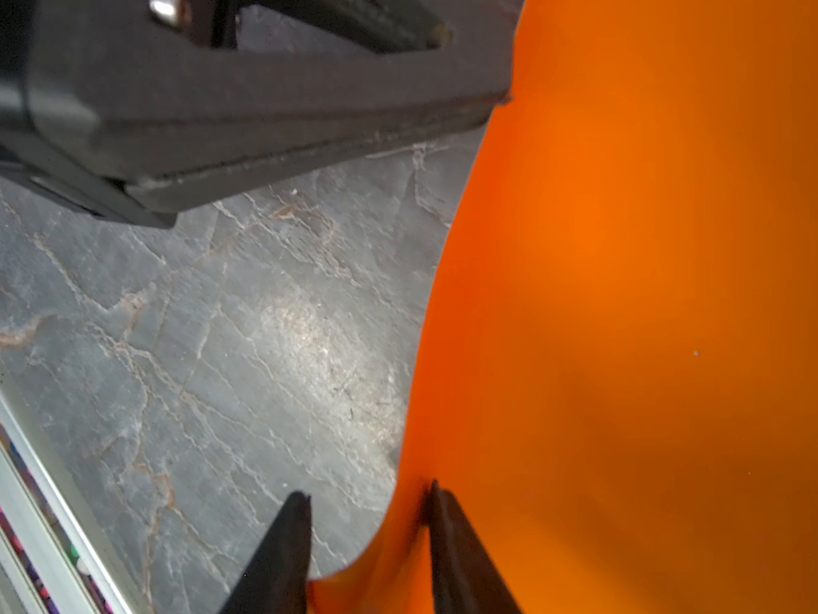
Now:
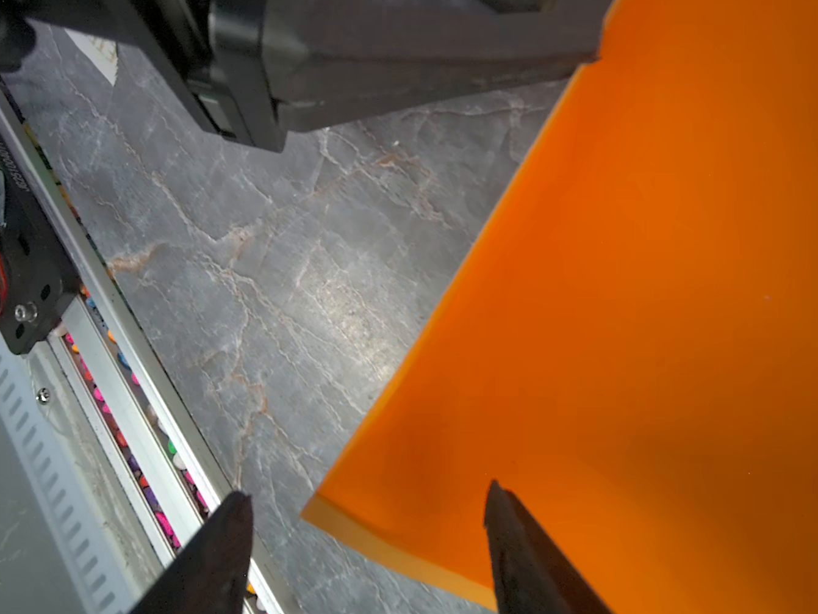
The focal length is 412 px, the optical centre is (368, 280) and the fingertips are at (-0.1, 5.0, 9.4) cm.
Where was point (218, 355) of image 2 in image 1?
[117, 442]
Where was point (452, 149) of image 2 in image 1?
[355, 197]
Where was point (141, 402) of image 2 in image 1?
[38, 499]
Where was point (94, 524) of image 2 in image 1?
out of view
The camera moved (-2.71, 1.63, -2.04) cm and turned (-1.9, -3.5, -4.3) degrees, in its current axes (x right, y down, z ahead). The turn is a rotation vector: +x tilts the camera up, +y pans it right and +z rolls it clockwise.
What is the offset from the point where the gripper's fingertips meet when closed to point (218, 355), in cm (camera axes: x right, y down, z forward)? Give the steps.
In image 1: (117, 442)
Lens distortion: small
Without the rotation = (117, 442) rotated by (1.9, 3.5, 4.3) degrees = (143, 404)
Parallax in x = 143 − 218 = -75 px
Pixels from centre = 143 − 368 = -225 px
Depth = (focal length × move right − pixels from centre × move ahead) / parallax = (412 × (-2.71) − (-225) × (-2.04)) / (-75) = (-1116.52 − 459) / (-75) = -1575.52 / (-75) = 21.0 cm
Right of the camera ≈ -7.7 cm
Down from the camera ≈ 3.6 cm
From the fingertips = (right, down, depth) − fingertips = (-7.7, 3.6, 21.0) − (-0.1, 5.0, 9.4) = (-7.6, -1.4, 11.6) cm
Would the fingertips close on that exact spot? no
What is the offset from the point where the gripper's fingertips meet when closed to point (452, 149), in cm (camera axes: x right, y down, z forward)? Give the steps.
In image 1: (355, 197)
Lens distortion: small
Without the rotation = (355, 197) rotated by (1.9, 3.5, 4.3) degrees = (387, 183)
Parallax in x = 387 − 452 = -65 px
Pixels from centre = 387 − 368 = 19 px
Depth = (focal length × move right − pixels from centre × move ahead) / parallax = (412 × (-2.71) − 19 × (-2.04)) / (-65) = (-1116.52 − (-38.76)) / (-65) = -1077.76 / (-65) = 16.6 cm
Right of the camera ≈ 3.4 cm
Down from the camera ≈ -4.9 cm
From the fingertips = (right, down, depth) − fingertips = (3.4, -4.9, 16.6) − (-0.1, 5.0, 9.4) = (3.5, -9.9, 7.2) cm
Would the fingertips close on that exact spot? no
